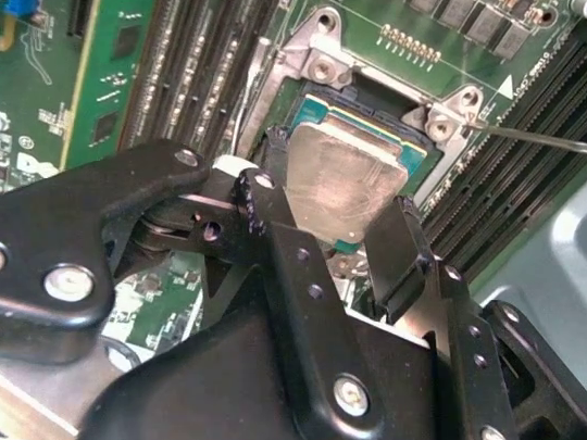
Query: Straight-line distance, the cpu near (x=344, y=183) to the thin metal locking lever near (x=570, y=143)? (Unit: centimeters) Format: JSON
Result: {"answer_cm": 6.7}
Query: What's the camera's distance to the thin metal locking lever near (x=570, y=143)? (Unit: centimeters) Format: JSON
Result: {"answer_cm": 10.6}
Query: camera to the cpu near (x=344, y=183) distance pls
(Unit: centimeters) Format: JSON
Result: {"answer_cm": 14.6}
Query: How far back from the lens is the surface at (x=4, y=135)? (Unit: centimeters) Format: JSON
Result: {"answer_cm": 16.3}
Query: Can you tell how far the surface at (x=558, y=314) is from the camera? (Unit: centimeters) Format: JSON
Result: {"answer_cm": 15.8}
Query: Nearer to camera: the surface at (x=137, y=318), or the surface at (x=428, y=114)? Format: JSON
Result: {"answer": "surface at (x=428, y=114)"}
